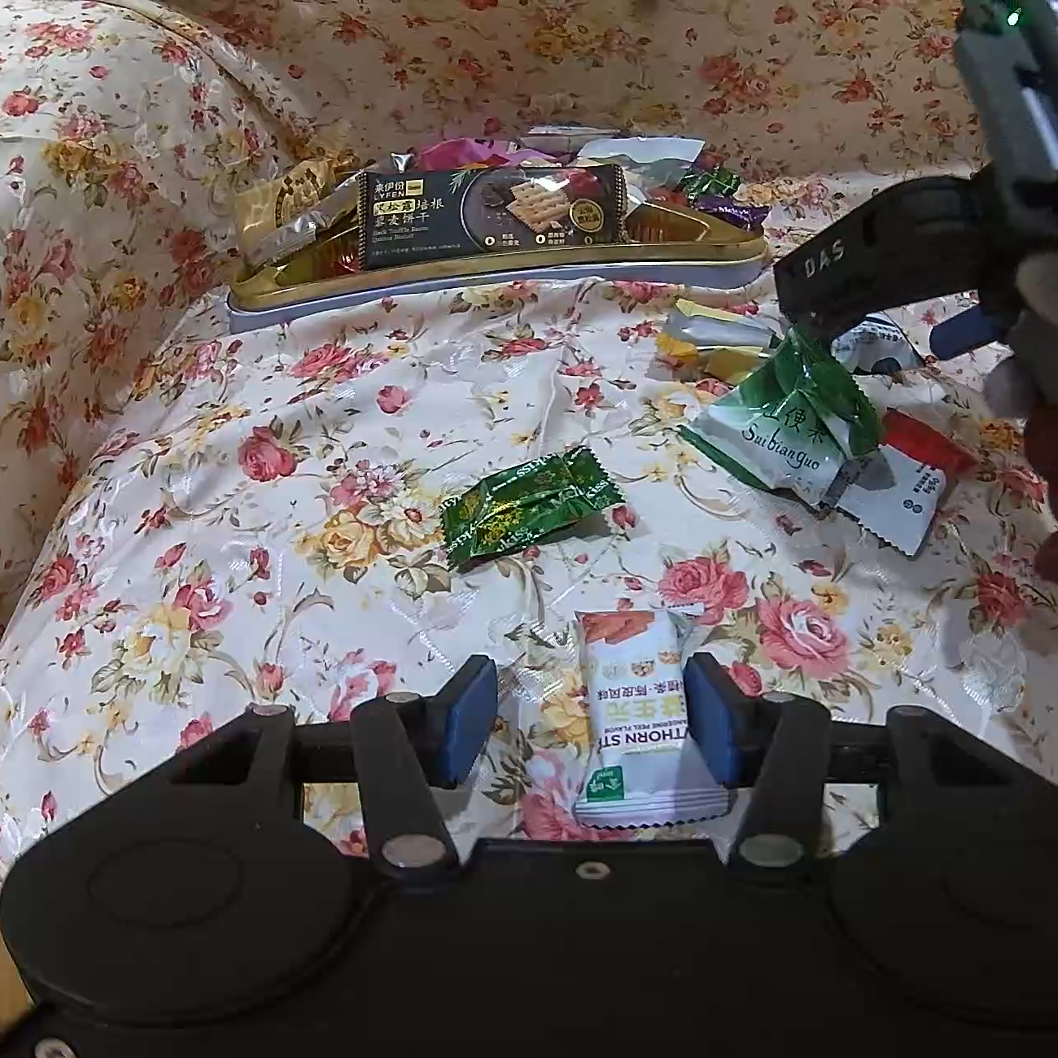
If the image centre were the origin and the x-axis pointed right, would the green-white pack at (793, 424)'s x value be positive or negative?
positive

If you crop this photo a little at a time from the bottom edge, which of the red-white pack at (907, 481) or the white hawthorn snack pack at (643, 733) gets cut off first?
the white hawthorn snack pack

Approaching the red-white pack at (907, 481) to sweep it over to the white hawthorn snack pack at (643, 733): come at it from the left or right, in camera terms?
right

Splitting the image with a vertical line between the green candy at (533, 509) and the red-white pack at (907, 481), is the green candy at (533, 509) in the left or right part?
left

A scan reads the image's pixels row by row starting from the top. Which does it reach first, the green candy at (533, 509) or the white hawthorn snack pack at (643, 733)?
the green candy

